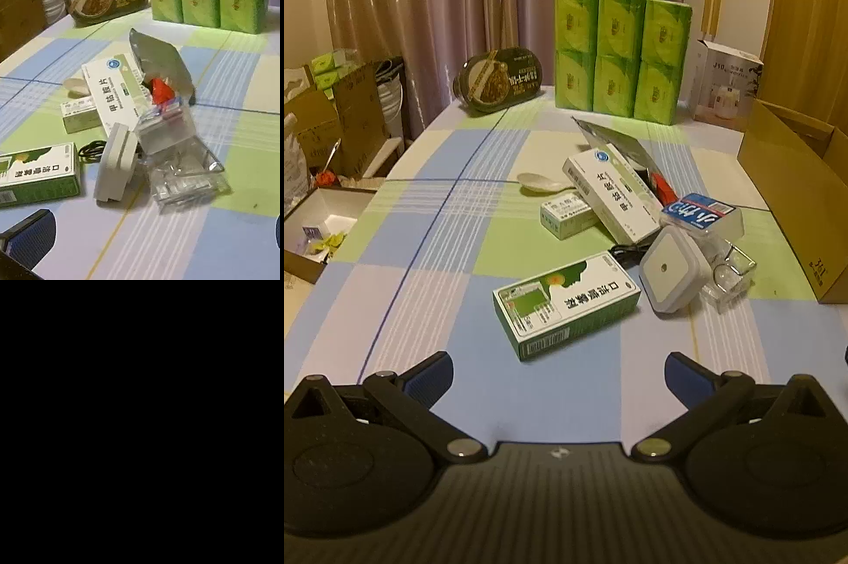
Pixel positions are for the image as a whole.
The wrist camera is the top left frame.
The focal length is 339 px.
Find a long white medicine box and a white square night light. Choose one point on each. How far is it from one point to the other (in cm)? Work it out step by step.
Long white medicine box: pixel (118, 96), depth ≈ 41.3 cm
White square night light: pixel (115, 165), depth ≈ 29.7 cm
Difference in the image plane ≈ 7.6 cm
Depth difference = 41.3 - 29.7 = 11.6 cm
Total distance = √(difference in the image plane² + depth difference²) = √(7.6² + 11.6²) = 13.9 cm
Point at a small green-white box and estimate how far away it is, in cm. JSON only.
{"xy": [78, 115], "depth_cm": 42.5}
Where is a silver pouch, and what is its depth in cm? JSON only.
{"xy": [163, 60], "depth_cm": 45.6}
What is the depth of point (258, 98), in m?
0.461
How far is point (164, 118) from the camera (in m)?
0.315
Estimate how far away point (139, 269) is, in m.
0.271
